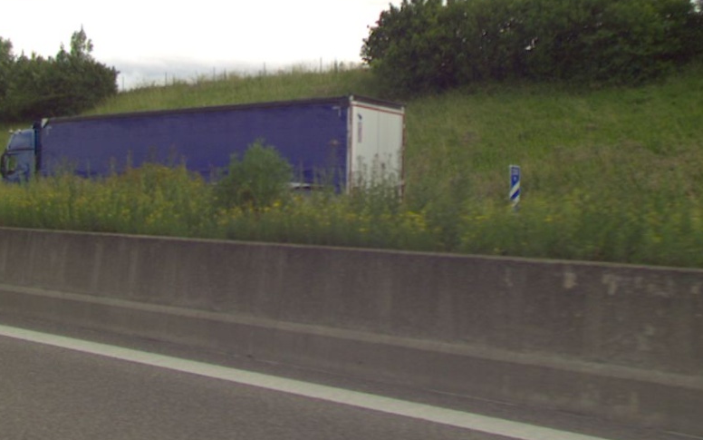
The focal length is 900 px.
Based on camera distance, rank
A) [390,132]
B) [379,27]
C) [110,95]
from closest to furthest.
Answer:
1. [390,132]
2. [379,27]
3. [110,95]

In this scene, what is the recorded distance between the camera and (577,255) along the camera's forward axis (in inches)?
261

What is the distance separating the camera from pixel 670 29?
40.3 metres

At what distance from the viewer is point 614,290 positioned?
574 cm

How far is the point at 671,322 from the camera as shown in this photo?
5.57 meters

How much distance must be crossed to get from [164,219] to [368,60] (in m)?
42.9

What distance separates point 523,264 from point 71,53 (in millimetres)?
65605

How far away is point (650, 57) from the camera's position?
40.4 meters

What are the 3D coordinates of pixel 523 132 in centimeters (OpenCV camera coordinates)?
(734, -371, 3984)

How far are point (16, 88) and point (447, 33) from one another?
1567 inches

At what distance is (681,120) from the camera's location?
119 feet

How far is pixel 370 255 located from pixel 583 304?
5.40 ft

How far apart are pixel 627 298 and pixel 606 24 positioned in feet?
125

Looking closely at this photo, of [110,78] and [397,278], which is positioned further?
[110,78]

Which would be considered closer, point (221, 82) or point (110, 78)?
point (221, 82)

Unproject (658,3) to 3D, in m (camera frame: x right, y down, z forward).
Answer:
(13.48, -9.39, 41.03)

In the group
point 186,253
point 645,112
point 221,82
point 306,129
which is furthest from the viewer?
point 221,82

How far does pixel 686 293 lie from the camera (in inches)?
217

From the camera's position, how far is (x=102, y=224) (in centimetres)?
907

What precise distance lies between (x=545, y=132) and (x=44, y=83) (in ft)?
141

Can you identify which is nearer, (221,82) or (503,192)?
(503,192)

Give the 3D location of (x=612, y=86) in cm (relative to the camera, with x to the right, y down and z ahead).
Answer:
(1147, -577, 4102)

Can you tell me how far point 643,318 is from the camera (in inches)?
223
